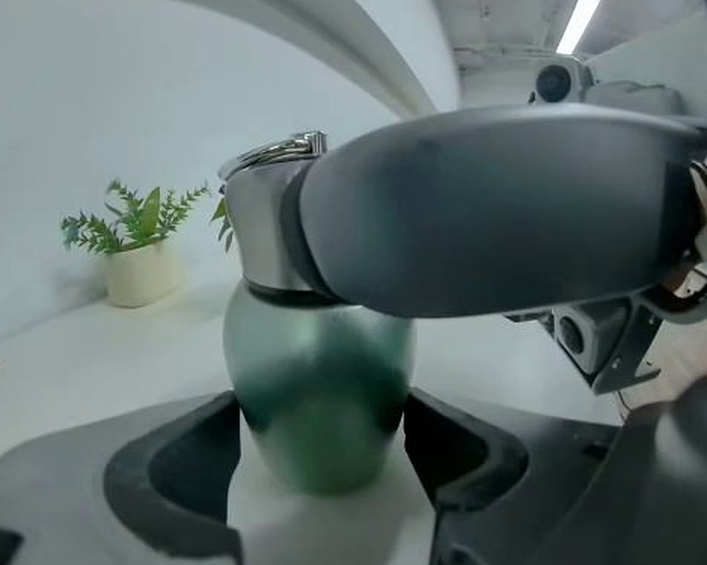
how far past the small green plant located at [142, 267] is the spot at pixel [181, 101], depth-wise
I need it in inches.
The depth of the spot at pixel [181, 101] exceeds that of the small green plant located at [142, 267] by 2.4 in.
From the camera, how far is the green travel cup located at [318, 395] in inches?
The distance from the camera to the green travel cup located at [318, 395] is 2.3 in.
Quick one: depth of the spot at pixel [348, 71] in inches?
The spot at pixel [348, 71] appears at a camera distance of 27.5 in.
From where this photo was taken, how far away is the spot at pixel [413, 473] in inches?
The spot at pixel [413, 473] sits 3.9 in from the camera.
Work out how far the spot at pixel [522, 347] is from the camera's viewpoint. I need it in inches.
As far as I can tell, the spot at pixel [522, 347] is 7.7 in from the camera.
